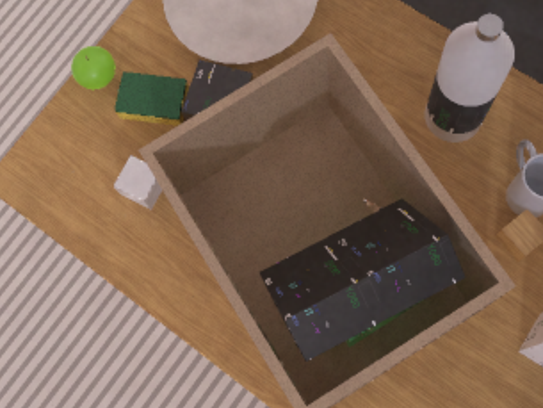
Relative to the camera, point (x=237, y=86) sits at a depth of 4 ft.
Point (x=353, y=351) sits 4 ft from the camera.
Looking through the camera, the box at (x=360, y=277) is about 3 ft away.
